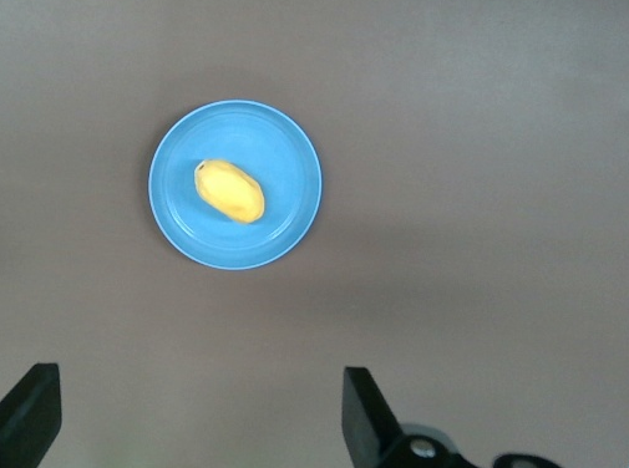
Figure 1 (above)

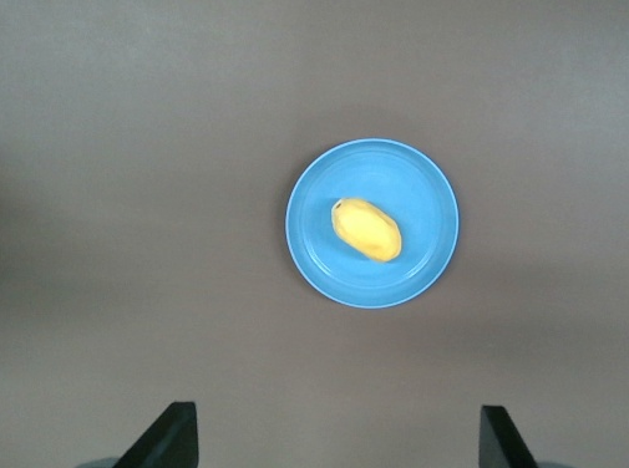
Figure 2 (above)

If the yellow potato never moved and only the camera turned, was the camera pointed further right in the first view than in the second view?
yes
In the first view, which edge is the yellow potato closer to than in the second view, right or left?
left
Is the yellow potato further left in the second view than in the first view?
no
